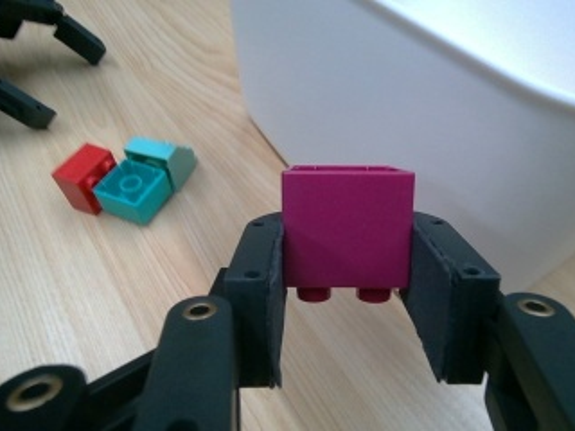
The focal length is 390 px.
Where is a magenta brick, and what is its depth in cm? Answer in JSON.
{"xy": [347, 230], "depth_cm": 9.5}
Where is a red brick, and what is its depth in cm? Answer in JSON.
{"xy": [83, 176], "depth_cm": 23.1}
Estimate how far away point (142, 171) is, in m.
0.25
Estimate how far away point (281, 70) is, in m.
0.22
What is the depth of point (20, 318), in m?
0.21
